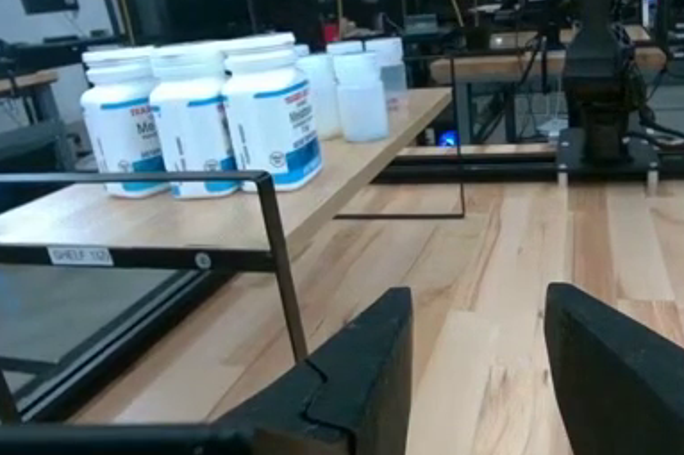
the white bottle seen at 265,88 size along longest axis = 83 mm
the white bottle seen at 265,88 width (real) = 47 mm
